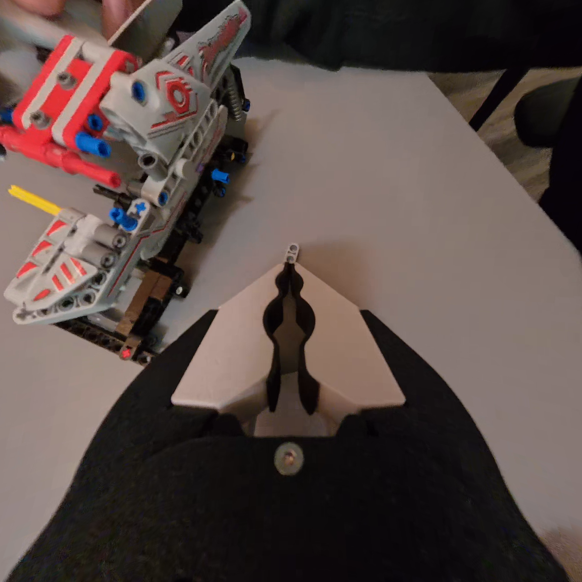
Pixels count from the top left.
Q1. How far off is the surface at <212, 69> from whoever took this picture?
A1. Close to 11.2 cm.

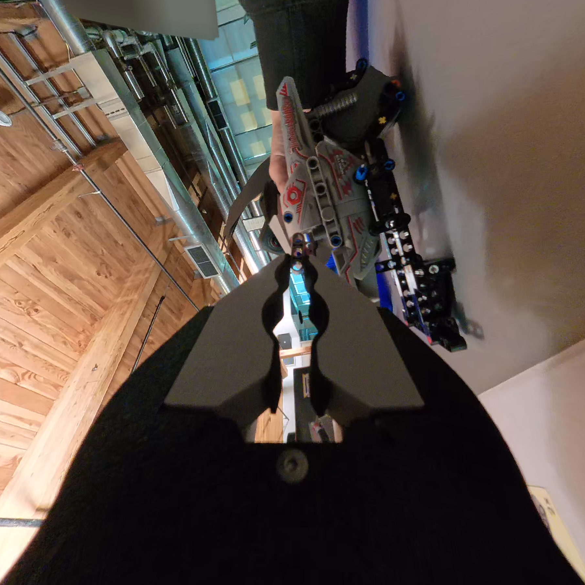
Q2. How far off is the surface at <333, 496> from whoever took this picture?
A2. Close to 4.7 cm.

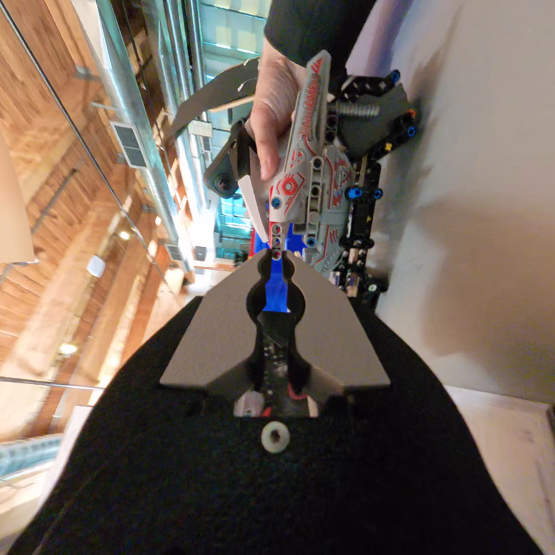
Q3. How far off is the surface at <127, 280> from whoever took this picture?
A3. Close to 454.8 cm.

